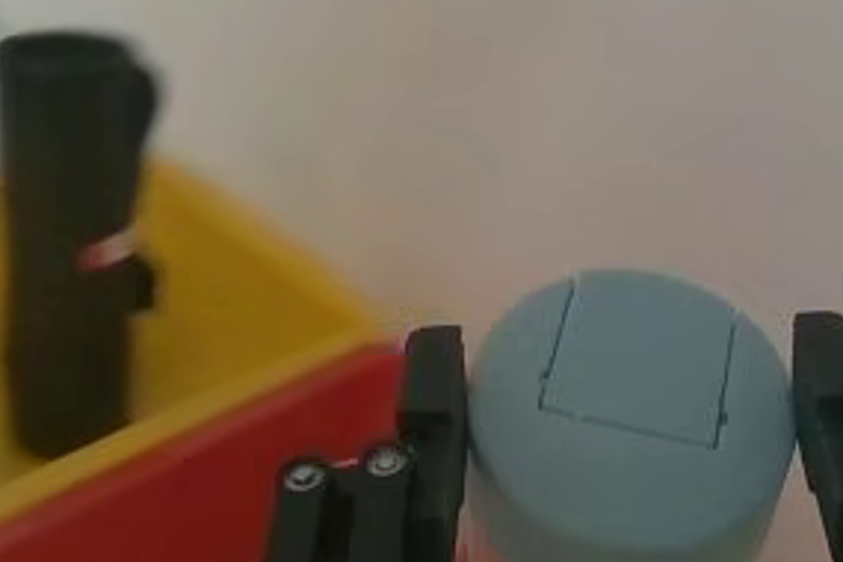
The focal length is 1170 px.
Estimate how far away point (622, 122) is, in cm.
41.2
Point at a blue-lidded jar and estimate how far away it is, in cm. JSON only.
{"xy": [628, 430], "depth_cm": 16.0}
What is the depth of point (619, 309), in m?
0.170
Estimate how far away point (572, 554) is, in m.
0.155
